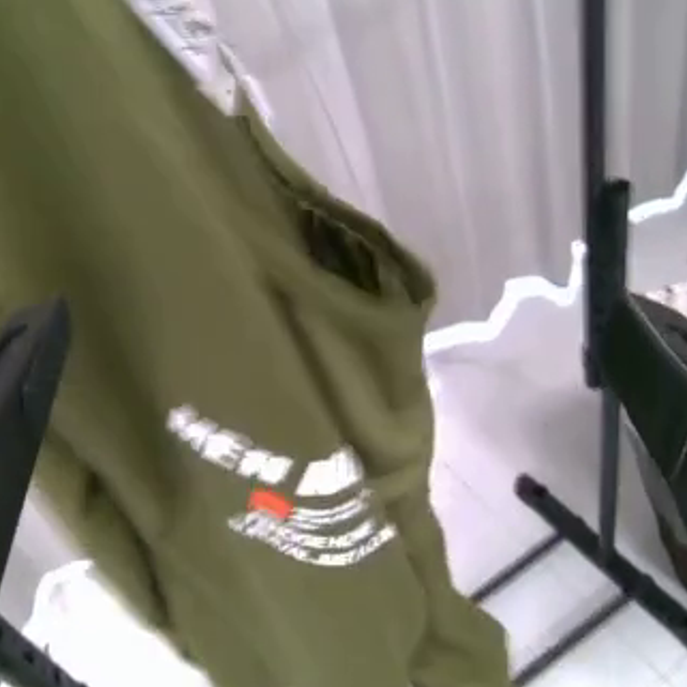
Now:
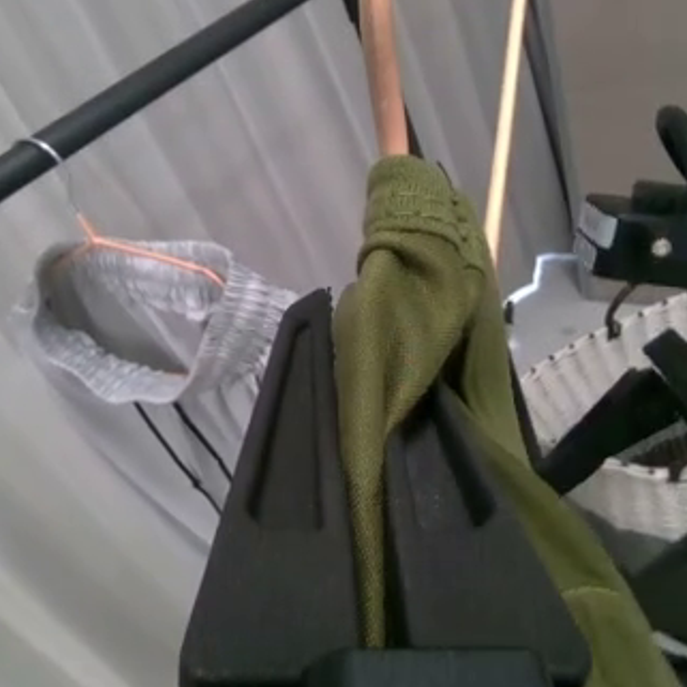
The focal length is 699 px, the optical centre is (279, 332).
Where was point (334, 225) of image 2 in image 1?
[480, 83]
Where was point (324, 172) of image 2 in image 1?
[486, 18]
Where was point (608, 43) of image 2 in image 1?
out of view
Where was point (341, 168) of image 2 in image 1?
[507, 18]
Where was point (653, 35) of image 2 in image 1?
out of view
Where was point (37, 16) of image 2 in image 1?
out of view
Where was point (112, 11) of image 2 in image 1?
out of view
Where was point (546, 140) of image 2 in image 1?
out of view
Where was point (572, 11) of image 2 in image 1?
out of view
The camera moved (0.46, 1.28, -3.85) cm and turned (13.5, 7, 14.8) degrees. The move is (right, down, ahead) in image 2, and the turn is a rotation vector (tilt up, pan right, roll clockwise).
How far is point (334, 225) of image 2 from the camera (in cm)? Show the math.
Same point in image 1: (480, 83)
Lens distortion: small
Without the rotation = (480, 83) rotated by (-13.5, -7, -14.8) degrees = (338, 231)
Shift in y = 231 − 225 = 6 px, too small to triangulate
Estimated depth ≈ 148.3 cm
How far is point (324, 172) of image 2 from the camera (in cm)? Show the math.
Same point in image 1: (486, 18)
Lens distortion: small
Without the rotation = (486, 18) rotated by (-13.5, -7, -14.8) degrees = (326, 176)
Shift in y = 176 − 172 = 4 px, too small to triangulate
Estimated depth ≈ 143.7 cm
